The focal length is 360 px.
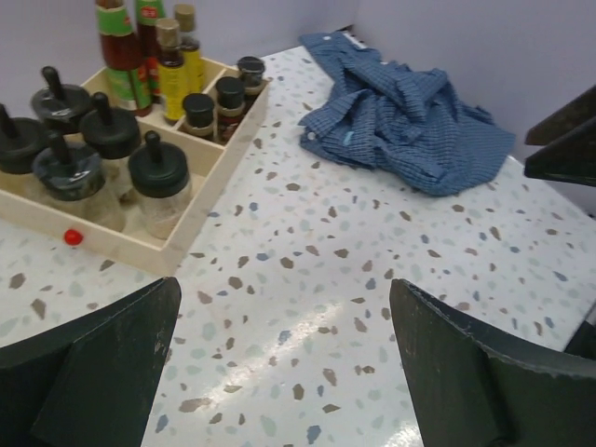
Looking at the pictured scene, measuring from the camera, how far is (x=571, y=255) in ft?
1.861

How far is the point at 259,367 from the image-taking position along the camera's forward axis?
395 millimetres

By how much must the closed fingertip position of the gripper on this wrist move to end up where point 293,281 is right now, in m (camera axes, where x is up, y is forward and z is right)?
(-0.045, 0.311, -0.005)

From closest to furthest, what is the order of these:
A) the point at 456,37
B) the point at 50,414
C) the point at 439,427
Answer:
1. the point at 50,414
2. the point at 439,427
3. the point at 456,37

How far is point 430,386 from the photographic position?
102 millimetres

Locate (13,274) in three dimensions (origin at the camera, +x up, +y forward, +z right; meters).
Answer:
(-0.054, 0.405, -0.327)

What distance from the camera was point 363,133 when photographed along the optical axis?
55.2 centimetres

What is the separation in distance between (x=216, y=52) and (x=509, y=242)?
620 millimetres

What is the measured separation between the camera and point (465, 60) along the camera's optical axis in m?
0.726

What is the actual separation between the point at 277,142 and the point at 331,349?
341 mm

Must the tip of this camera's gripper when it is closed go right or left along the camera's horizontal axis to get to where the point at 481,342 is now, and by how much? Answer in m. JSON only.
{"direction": "right", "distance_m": 0.048}

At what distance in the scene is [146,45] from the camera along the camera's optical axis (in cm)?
51.2

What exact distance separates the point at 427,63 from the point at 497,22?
0.527ft

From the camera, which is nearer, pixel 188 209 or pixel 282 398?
pixel 282 398

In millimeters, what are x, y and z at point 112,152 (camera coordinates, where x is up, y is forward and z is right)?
(82, 397, -211)

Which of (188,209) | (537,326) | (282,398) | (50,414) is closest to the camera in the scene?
(50,414)

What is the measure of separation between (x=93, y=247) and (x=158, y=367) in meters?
0.358

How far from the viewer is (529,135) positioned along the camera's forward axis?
0.999 ft

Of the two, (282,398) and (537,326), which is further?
(537,326)

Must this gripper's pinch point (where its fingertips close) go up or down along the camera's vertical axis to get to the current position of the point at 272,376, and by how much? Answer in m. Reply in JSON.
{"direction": "down", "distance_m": 0.138}

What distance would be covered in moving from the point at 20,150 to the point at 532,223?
0.706 metres

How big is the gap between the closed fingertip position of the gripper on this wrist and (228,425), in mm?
280

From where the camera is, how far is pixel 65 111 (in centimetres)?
40.2

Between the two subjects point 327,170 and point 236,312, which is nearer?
point 236,312

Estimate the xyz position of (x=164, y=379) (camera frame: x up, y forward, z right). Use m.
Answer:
(-0.158, 0.372, -0.144)

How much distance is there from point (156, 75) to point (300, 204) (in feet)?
0.971

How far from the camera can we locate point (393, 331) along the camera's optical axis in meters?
0.444
